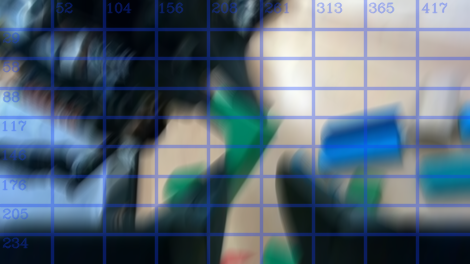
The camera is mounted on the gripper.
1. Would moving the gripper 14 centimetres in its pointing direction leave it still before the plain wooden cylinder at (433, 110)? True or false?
False
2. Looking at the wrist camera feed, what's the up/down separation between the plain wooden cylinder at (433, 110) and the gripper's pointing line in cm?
0.2 centimetres up
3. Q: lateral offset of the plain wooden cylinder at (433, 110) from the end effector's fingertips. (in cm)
16.1 centimetres to the right
